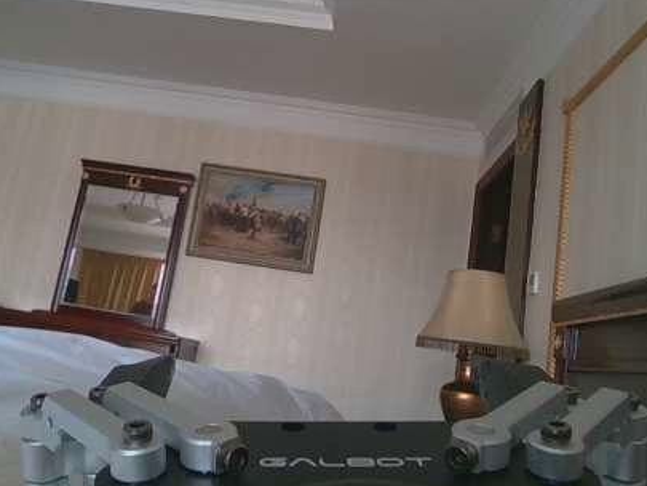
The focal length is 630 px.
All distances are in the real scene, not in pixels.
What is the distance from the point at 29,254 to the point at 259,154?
4.992ft

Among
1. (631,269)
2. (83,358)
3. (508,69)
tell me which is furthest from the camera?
(508,69)

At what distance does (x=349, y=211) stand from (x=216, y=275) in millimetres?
872

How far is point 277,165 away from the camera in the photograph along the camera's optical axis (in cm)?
380.2

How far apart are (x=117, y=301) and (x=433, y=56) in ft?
7.31

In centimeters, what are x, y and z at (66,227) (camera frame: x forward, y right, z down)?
(373.7, -156.6, -9.4)

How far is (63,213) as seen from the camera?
3.75 meters

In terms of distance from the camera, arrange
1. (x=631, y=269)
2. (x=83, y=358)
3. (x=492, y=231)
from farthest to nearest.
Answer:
(x=492, y=231), (x=631, y=269), (x=83, y=358)

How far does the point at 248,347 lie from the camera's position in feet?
11.84

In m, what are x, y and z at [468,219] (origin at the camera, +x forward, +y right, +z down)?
(3.733, 0.852, -0.140)

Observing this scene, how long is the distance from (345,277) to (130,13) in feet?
6.07

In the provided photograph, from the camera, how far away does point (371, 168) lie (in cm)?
379.3

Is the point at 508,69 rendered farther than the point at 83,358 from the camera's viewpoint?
Yes

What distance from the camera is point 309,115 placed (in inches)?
151.74

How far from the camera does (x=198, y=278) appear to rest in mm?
3682

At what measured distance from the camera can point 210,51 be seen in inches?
133.05

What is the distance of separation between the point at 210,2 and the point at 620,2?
1.83 m

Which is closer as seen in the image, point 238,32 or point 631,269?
point 631,269

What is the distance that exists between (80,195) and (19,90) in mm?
856

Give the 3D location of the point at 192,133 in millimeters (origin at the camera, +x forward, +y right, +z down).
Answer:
(3842, -815, -683)

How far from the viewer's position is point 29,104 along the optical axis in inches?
152.57

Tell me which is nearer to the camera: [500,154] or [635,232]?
[635,232]

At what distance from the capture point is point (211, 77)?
12.072ft
